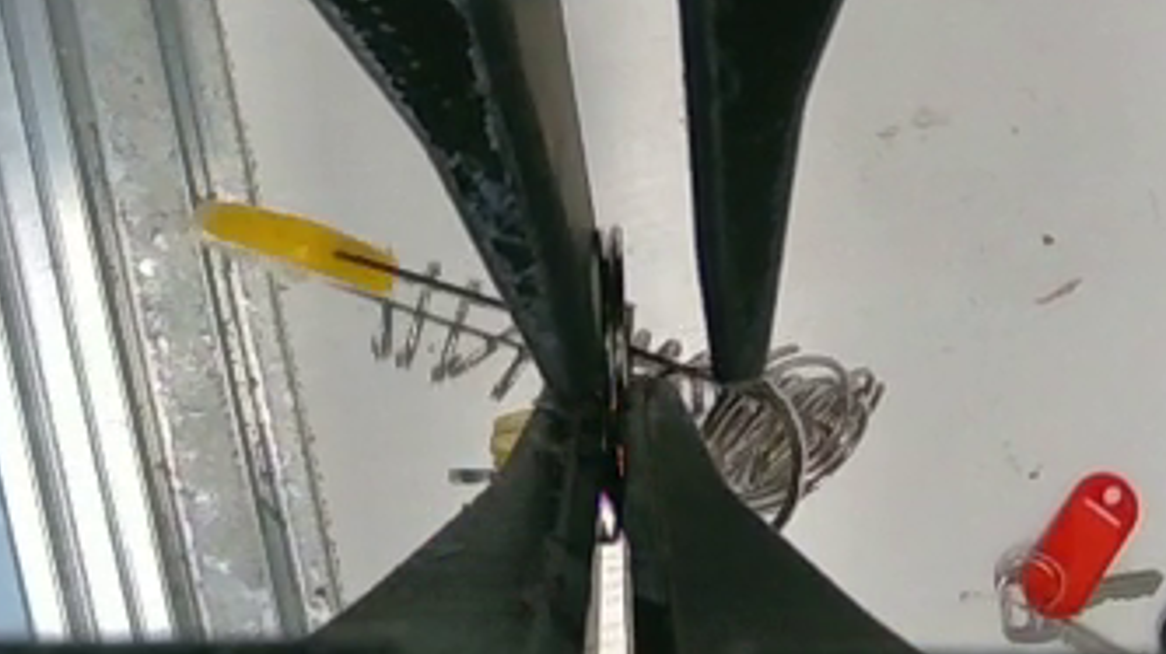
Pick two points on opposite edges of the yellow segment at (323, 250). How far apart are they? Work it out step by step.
Real size: about 6.0 cm
Opposite edges: (198, 210), (394, 273)
Size in the image = sqrt((394 - 198)^2 + (273 - 210)^2) = 206 px
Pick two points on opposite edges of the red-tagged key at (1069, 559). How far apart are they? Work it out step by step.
Real size: about 4.8 cm
Opposite edges: (1037, 609), (1122, 481)
Size in the image = sqrt((1122 - 1037)^2 + (609 - 481)^2) = 154 px
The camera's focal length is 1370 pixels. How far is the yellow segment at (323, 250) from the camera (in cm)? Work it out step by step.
Distance = focal length * real size / size in the image = 1370 * 6.0 / 206 = 39.9 cm
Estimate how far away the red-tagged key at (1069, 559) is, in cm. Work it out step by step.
Distance = focal length * real size / size in the image = 1370 * 4.8 / 154 = 42.7 cm
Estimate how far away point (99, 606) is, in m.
0.397
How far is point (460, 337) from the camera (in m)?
0.405
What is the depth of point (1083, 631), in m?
0.421
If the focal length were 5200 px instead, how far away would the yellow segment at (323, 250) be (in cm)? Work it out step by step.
Distance = focal length * real size / size in the image = 5200 * 6.0 / 206 = 151.5 cm
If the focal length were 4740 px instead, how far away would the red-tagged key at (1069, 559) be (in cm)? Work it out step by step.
Distance = focal length * real size / size in the image = 4740 * 4.8 / 154 = 147.7 cm
